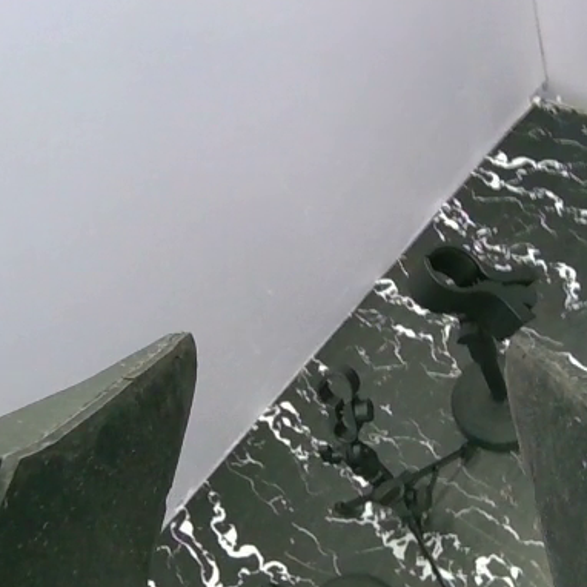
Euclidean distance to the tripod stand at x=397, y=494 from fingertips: 14 in
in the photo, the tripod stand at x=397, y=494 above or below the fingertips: below
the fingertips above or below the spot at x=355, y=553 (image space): above
